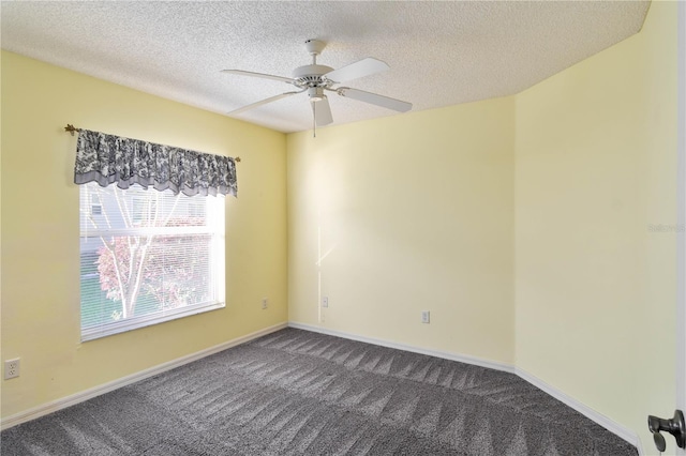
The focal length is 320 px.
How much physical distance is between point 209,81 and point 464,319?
323cm

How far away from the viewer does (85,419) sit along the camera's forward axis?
2.33m

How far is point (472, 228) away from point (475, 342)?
1124 mm

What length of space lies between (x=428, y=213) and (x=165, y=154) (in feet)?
8.78

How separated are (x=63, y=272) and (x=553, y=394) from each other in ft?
13.0

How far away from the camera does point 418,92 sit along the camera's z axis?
2967mm

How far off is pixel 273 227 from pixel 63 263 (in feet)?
7.27

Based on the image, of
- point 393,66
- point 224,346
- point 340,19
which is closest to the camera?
point 340,19

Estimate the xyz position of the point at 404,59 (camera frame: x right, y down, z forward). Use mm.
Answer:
(449, -1231, 2363)

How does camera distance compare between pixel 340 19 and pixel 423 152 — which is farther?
pixel 423 152

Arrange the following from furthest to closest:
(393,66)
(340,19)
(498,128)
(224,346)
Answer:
1. (224,346)
2. (498,128)
3. (393,66)
4. (340,19)

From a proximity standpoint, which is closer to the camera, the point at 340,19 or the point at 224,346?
the point at 340,19

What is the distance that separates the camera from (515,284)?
301 cm

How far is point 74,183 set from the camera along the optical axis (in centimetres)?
254

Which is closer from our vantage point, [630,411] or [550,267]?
[630,411]

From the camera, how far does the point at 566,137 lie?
8.24 feet

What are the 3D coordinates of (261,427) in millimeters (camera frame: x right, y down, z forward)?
(-565, 1377, 2232)

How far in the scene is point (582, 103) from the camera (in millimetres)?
2381

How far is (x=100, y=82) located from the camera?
8.79 ft

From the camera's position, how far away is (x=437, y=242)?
3.40 m

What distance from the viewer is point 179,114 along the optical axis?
324cm

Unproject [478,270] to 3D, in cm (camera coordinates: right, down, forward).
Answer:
(133, 42, 318)

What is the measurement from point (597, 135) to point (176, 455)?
347 centimetres
